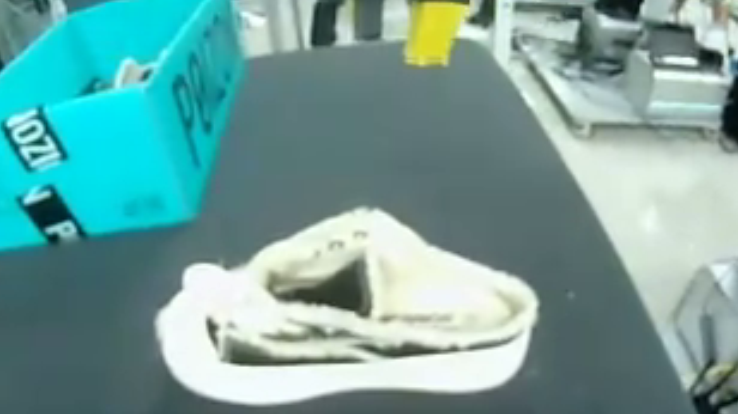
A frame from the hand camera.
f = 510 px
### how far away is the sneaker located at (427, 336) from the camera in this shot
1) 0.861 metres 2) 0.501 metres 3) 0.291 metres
3

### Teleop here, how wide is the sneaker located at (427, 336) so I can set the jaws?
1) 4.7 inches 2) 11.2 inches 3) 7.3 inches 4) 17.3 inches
1

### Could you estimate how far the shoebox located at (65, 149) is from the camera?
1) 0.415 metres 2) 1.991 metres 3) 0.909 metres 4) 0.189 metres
1

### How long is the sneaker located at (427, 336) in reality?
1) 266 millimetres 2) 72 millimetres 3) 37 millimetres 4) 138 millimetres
1

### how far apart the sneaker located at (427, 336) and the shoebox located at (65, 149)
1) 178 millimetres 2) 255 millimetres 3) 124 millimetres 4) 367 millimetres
4

